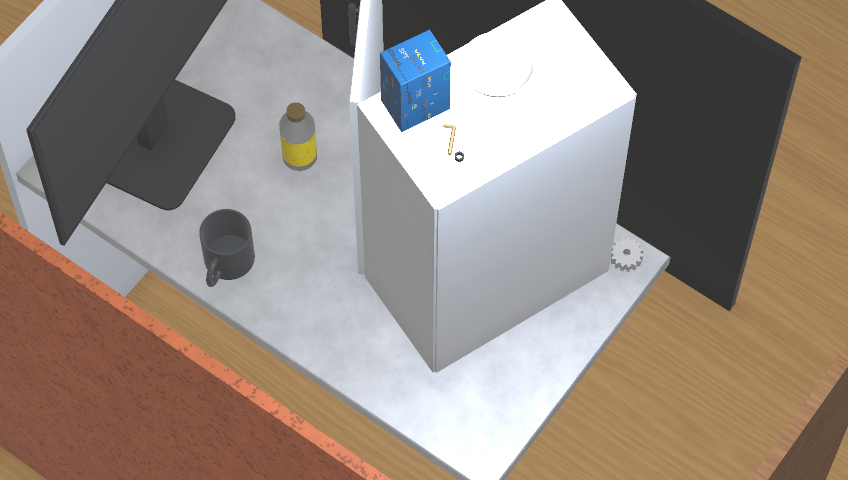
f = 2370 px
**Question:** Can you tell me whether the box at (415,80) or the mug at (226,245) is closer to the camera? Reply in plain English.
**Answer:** The box, I think.

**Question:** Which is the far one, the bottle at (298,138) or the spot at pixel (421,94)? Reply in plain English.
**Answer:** I'd go with the bottle at (298,138).

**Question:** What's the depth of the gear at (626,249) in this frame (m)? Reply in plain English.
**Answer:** Close to 3.80 m.

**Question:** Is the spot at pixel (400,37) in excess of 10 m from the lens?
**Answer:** no

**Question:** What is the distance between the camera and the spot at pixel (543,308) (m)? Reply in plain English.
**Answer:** Around 3.77 m.

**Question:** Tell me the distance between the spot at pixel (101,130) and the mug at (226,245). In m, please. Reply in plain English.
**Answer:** Best guess: 0.32 m.

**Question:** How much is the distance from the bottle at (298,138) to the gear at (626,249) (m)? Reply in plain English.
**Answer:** Roughly 0.56 m in a straight line.

